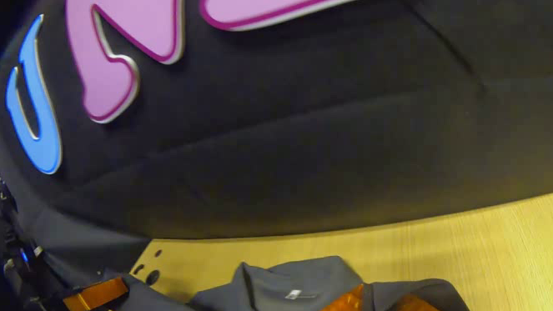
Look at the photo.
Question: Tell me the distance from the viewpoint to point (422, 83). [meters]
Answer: Around 0.169 meters.

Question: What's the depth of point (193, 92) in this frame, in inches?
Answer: Its depth is about 9.1 inches.

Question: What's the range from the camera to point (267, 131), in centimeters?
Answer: About 24.5 centimeters from the camera.

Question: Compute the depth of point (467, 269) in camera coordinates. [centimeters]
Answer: That's 22.1 centimeters.

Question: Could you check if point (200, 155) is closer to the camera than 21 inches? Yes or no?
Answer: Yes

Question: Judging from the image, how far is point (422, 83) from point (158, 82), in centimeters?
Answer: It's about 23.0 centimeters.

